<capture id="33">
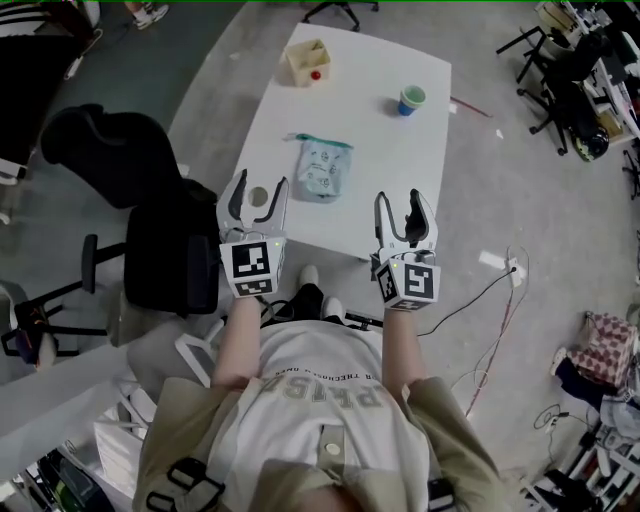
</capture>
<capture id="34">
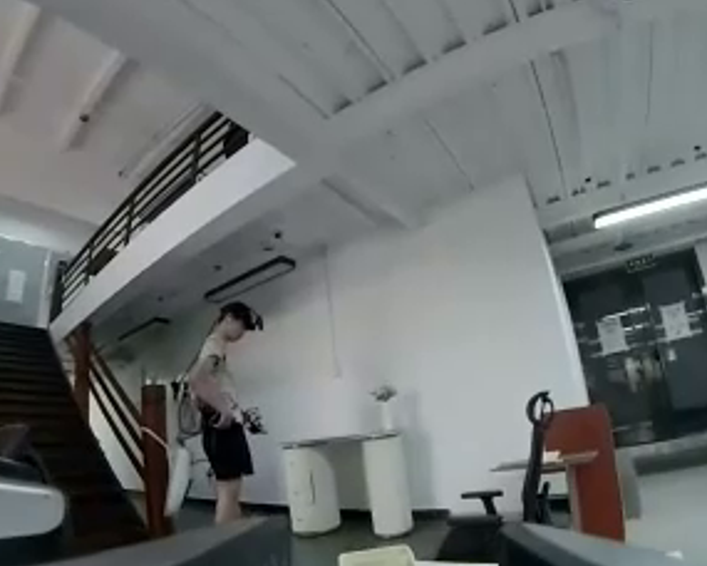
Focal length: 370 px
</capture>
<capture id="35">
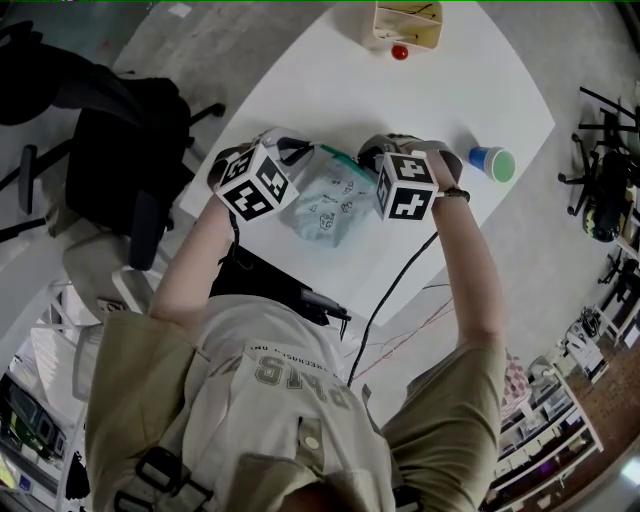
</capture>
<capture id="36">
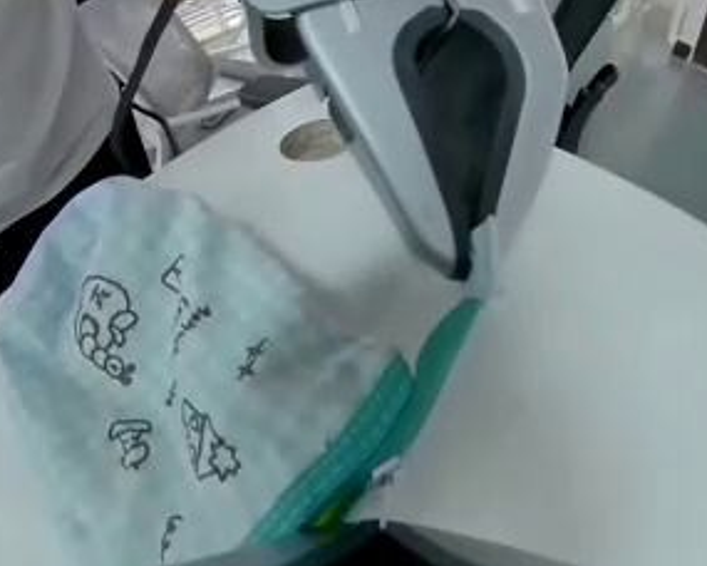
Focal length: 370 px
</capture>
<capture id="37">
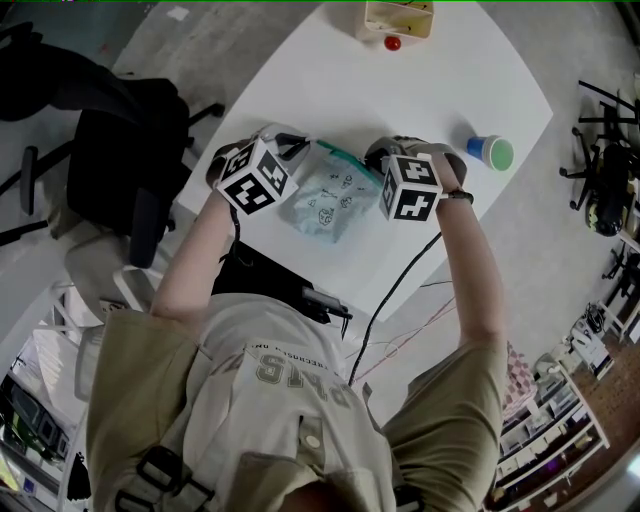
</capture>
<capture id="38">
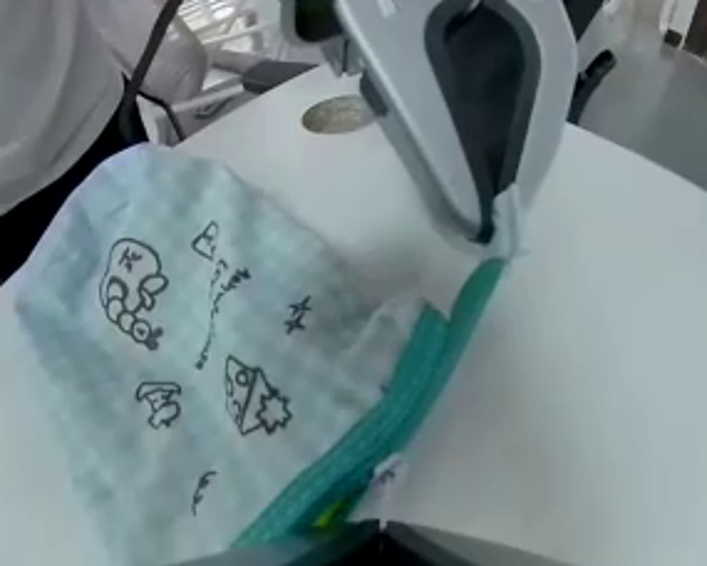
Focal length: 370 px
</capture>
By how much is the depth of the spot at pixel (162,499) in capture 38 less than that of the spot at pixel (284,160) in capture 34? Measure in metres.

2.20

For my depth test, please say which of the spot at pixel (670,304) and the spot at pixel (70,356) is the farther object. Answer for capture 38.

spot at pixel (70,356)

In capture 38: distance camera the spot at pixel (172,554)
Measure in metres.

0.12

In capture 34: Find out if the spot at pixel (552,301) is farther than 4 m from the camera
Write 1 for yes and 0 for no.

0

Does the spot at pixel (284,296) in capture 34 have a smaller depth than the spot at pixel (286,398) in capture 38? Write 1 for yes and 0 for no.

0

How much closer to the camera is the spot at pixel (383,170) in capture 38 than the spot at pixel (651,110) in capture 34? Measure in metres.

1.90

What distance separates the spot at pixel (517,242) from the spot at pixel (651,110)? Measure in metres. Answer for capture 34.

1.40

